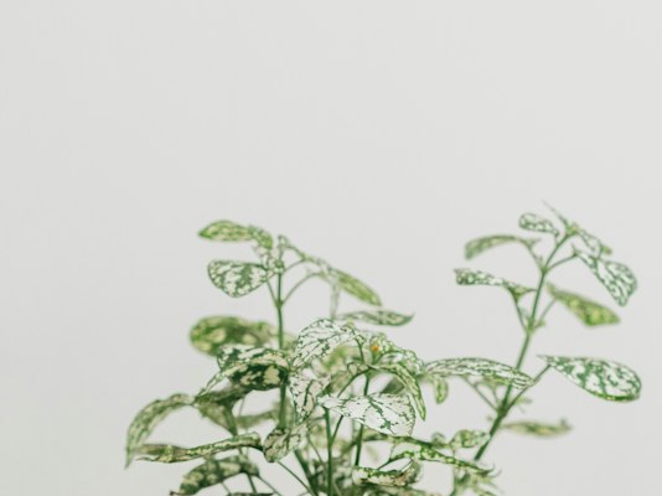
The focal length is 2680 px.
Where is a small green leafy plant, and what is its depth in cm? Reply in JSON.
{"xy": [371, 403], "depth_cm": 88.3}
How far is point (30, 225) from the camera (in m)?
1.042
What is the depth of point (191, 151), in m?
1.064
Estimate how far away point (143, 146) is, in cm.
105.7
